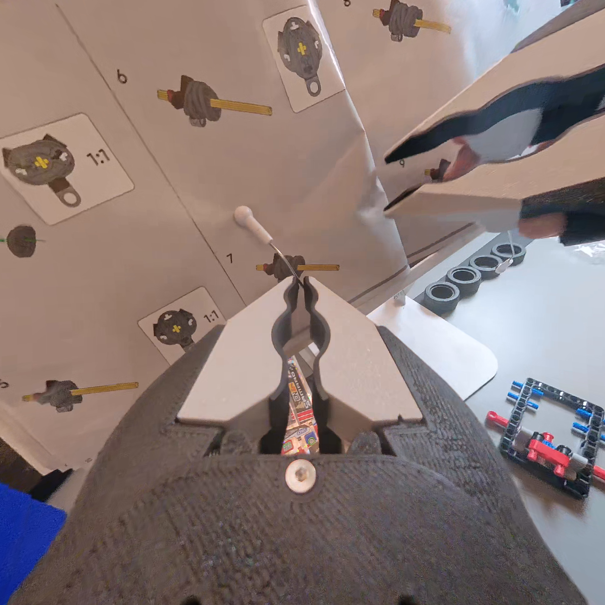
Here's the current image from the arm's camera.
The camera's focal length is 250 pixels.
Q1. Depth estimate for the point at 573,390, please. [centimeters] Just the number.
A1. 24.9

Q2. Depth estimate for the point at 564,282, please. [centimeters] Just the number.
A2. 34.0

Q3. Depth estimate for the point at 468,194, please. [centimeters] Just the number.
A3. 11.8

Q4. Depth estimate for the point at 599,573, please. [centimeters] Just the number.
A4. 17.1

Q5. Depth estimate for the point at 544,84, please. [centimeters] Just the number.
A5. 10.9

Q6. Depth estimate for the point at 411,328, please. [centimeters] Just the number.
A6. 34.3

